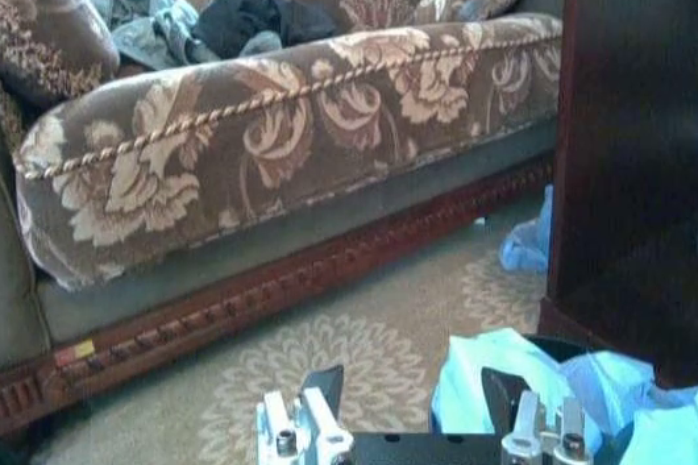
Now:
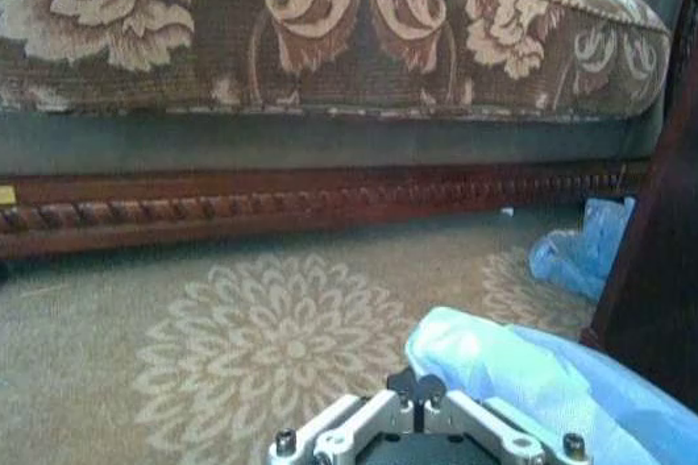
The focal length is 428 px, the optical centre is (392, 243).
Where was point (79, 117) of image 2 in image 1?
[132, 274]
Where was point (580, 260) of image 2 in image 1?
[541, 242]
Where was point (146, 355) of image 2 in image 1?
[204, 433]
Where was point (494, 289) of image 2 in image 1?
[473, 292]
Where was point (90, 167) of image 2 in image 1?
[141, 307]
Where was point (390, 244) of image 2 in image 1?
[381, 285]
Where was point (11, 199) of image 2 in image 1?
[91, 349]
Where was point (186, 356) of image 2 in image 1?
[234, 424]
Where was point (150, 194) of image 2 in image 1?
[187, 311]
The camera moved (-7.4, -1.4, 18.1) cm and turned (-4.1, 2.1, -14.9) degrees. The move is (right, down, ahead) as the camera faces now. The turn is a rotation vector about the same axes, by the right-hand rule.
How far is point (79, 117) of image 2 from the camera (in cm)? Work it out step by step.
In image 1: (132, 274)
Lens distortion: small, but non-square pixels can throw off triangulation
Estimated depth ≈ 55.2 cm
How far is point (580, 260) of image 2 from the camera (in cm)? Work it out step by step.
In image 1: (541, 242)
Lens distortion: small
With the camera's turn undone = (541, 242) rotated by (4.1, -2.1, 14.9) degrees = (523, 248)
Shift in x = 523 − 580 = -57 px
Pixels from centre = 523 − 392 = 131 px
Depth = (focal length × move right − pixels from centre × move ahead) / shift = (428 × (-7.4) − 131 × 18.1) / (-57) = (-3167.2 − 2371.1) / (-57) = -5538.3 / (-57) = 97.2 cm
